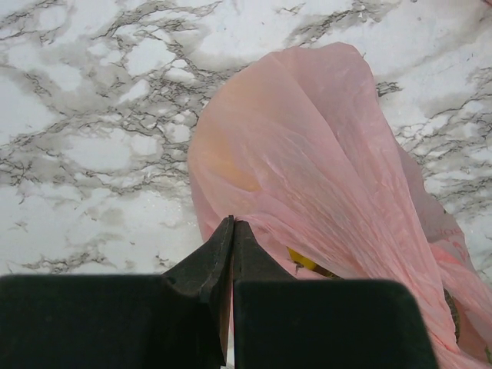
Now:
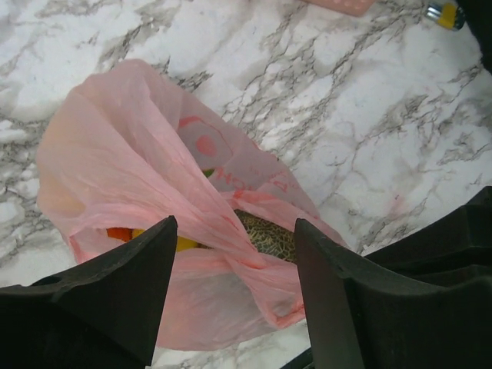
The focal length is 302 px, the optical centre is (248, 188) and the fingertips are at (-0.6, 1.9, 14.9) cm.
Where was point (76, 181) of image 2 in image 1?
[257, 157]
